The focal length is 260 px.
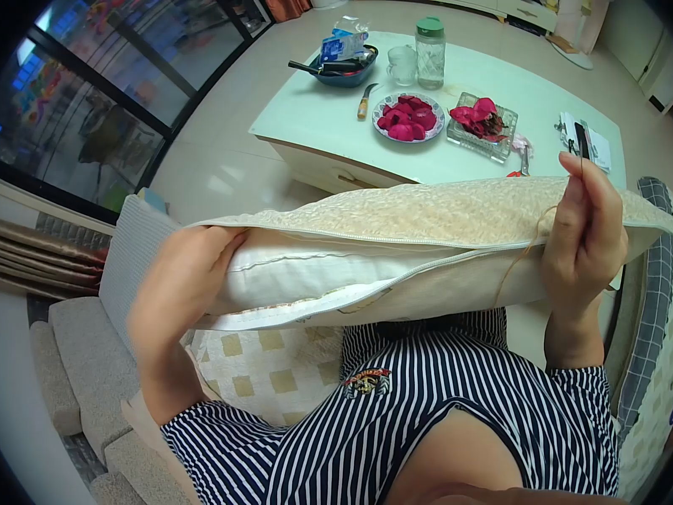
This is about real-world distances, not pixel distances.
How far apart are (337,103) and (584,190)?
77.6 centimetres

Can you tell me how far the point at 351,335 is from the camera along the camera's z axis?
57.6cm

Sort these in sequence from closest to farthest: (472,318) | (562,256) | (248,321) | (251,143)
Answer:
(562,256) → (248,321) → (472,318) → (251,143)

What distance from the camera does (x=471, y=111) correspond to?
54.7cm

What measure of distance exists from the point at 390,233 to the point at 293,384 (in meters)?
0.568

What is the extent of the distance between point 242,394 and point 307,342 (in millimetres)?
267

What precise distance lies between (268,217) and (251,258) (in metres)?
0.051

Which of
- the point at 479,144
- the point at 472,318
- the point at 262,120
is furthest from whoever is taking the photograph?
the point at 262,120

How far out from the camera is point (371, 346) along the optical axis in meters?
0.525

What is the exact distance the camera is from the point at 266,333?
637mm

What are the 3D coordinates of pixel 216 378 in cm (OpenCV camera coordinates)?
(-36.7, 37.3, 64.9)

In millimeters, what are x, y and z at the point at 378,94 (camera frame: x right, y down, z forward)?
(129, -504, 705)

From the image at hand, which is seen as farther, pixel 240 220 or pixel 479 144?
pixel 479 144

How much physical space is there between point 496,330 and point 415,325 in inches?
7.47

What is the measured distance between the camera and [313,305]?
0.204m

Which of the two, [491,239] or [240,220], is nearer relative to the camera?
[491,239]

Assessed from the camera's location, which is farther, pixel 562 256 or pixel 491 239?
pixel 491 239

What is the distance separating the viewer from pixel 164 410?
0.645 feet

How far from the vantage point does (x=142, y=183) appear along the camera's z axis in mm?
1638

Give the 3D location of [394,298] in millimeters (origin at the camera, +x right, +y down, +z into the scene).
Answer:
(48, 38, 208)

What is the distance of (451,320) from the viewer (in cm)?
49.1

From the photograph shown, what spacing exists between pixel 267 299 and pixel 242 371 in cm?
52.5

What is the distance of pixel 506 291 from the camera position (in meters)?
0.188
